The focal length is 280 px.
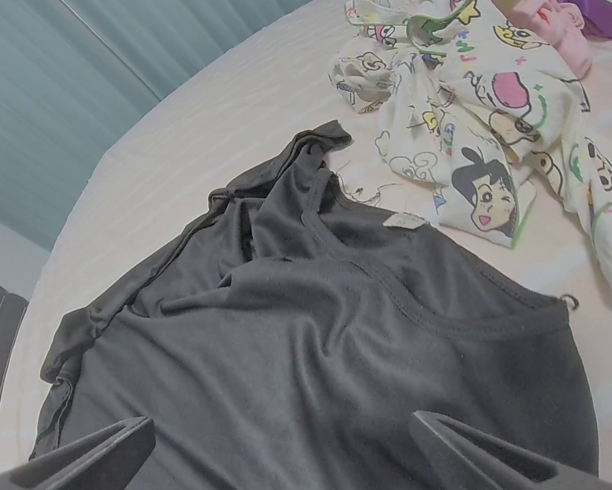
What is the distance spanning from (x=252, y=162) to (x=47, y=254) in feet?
8.106

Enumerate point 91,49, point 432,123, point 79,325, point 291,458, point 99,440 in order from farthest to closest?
point 91,49 > point 79,325 > point 432,123 > point 291,458 > point 99,440

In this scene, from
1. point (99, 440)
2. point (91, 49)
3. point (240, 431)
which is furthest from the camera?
point (91, 49)

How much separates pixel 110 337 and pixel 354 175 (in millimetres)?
320

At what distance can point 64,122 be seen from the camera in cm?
121.5

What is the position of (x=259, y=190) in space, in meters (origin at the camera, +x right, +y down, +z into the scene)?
(-0.041, -0.049, 0.250)

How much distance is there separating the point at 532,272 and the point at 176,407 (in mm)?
261

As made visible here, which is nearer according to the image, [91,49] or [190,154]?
[190,154]

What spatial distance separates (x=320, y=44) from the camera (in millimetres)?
498

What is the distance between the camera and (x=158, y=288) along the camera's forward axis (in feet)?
0.901

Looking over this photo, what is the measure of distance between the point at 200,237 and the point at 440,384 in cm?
24.9

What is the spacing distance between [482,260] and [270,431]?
0.164 metres

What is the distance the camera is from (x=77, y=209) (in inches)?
31.47

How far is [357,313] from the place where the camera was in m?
0.166

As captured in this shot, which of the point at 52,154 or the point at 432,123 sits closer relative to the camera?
the point at 432,123

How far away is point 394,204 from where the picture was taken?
8.15 inches

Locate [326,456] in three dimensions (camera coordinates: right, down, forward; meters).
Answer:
(0.013, 0.110, 0.123)

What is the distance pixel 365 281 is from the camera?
16.5 cm

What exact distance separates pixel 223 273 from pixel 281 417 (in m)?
0.126

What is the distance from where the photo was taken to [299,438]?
0.445 ft

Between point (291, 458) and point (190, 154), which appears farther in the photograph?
point (190, 154)

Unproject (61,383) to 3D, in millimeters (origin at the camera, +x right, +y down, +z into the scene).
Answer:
(-331, 180, 264)

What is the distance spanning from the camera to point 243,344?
0.188 metres
